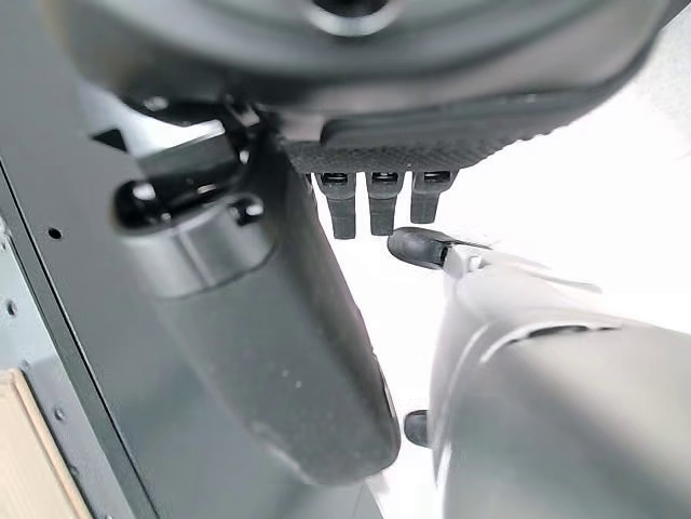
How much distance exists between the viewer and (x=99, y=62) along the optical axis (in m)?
0.05

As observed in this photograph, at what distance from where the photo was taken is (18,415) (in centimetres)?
23.9

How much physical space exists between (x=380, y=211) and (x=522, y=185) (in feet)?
1.54

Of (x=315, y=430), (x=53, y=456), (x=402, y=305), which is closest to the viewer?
(x=315, y=430)

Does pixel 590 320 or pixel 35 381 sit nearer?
pixel 590 320

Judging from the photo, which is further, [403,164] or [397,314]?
[397,314]

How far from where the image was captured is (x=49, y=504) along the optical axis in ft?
0.77

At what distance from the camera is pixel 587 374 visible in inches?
2.37

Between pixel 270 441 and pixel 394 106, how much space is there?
75mm

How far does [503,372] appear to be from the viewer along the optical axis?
71 mm

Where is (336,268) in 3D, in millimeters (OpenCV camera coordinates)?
(-2, 0, 73)

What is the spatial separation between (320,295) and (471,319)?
4.7cm

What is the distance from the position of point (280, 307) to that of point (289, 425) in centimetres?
3.2

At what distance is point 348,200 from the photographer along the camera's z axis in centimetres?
14.5

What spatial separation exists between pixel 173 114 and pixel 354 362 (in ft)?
0.20

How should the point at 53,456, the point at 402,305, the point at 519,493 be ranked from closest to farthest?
the point at 519,493
the point at 53,456
the point at 402,305

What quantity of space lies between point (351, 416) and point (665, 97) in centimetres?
68.9

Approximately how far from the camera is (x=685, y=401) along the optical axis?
0.06 m

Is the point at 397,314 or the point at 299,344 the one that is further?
the point at 397,314

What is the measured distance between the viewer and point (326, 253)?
0.07 m

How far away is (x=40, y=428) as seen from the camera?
24.0 centimetres

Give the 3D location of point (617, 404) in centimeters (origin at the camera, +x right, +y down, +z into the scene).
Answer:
(5.8, 2.9, 6.9)

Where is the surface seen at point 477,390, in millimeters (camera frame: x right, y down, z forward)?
(30, 27, 73)
